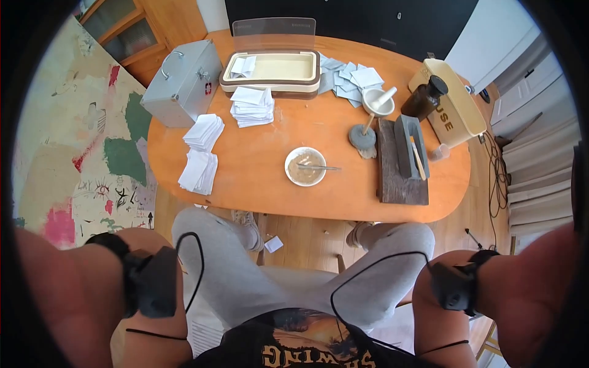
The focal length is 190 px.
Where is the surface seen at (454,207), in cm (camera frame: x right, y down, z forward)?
(50.4, 5.8, 45.7)

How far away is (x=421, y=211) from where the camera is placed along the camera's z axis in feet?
1.484

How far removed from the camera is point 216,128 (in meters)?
0.440

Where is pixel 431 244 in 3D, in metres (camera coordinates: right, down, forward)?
(0.312, 0.130, 0.351)

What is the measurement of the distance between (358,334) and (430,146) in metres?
0.570

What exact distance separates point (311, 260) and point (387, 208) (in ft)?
2.334

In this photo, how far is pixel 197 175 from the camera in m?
0.395

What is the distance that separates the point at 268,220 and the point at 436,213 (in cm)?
86.1

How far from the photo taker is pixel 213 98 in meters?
0.490

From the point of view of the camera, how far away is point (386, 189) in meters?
0.417

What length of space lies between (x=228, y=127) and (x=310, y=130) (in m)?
0.230

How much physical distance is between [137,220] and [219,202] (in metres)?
0.990

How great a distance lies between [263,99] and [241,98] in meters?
0.055

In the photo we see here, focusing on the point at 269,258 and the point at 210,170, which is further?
the point at 269,258

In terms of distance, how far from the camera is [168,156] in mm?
452

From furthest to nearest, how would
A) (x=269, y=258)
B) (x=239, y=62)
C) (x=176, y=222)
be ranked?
(x=269, y=258), (x=239, y=62), (x=176, y=222)

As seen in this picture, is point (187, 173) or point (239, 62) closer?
point (187, 173)

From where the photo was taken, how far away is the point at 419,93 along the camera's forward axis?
398 mm

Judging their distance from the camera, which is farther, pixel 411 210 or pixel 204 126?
pixel 411 210

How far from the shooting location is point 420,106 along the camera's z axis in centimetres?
43.0

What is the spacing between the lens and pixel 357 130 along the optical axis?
45.4cm

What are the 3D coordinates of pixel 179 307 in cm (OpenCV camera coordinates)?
(-17.1, 16.8, 18.7)

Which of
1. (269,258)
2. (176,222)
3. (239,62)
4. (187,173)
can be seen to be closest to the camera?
(176,222)
